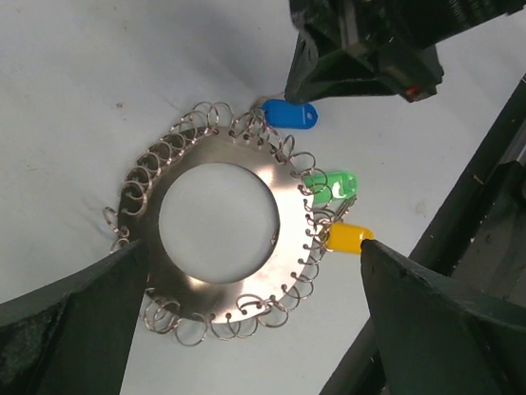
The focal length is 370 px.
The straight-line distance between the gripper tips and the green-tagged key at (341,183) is 0.17 metres.
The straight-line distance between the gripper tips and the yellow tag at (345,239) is 0.16 metres.
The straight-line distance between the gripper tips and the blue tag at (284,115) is 0.16 metres.
